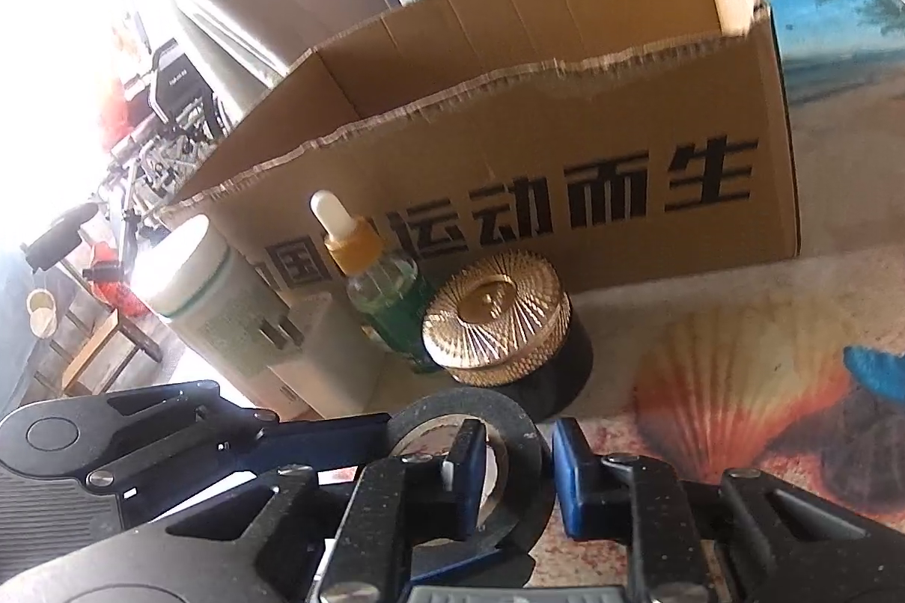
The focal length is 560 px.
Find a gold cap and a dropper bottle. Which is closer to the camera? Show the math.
Gold cap: at (497, 319), depth ≈ 20.7 cm
Dropper bottle: at (388, 288), depth ≈ 23.2 cm
Comparison: 20.7 < 23.2
Closer to the camera: gold cap
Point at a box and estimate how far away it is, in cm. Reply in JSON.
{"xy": [584, 105], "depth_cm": 18.4}
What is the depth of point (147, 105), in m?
1.615
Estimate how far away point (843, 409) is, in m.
0.172
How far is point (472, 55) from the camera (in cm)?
40.0
